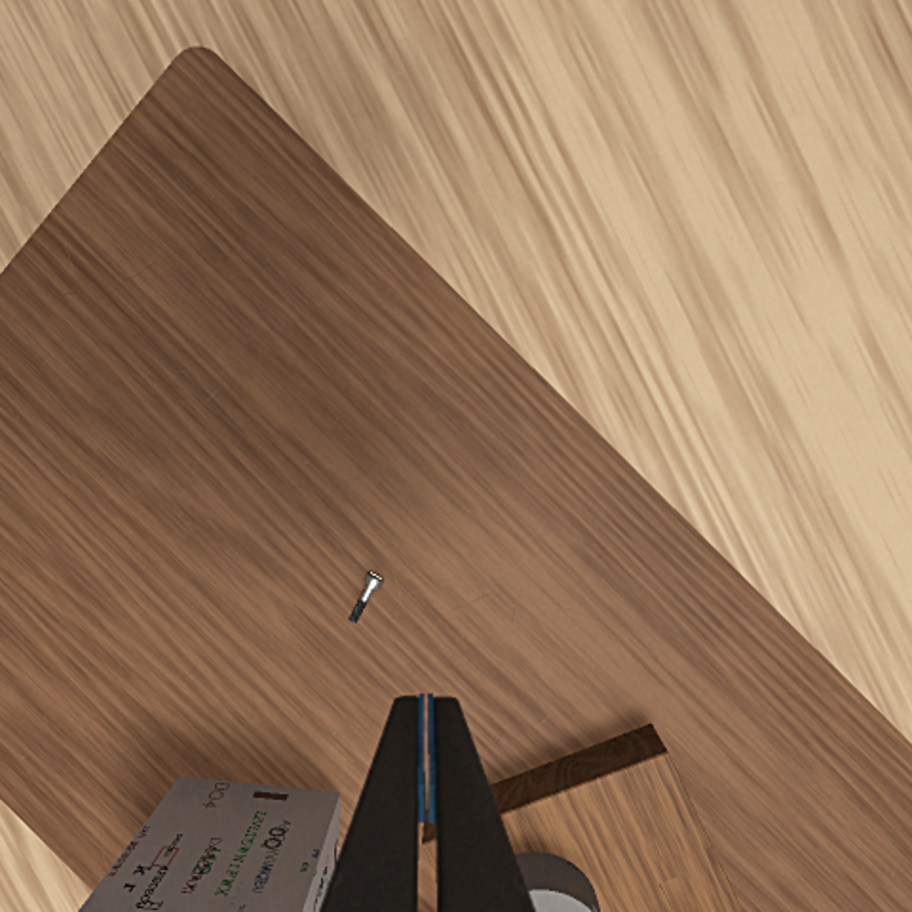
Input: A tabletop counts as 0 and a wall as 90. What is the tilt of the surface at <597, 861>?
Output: 0°
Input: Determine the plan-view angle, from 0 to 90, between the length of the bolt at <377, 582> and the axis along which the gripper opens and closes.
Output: 63°
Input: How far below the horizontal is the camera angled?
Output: 85°
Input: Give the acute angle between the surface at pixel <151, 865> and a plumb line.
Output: 0°
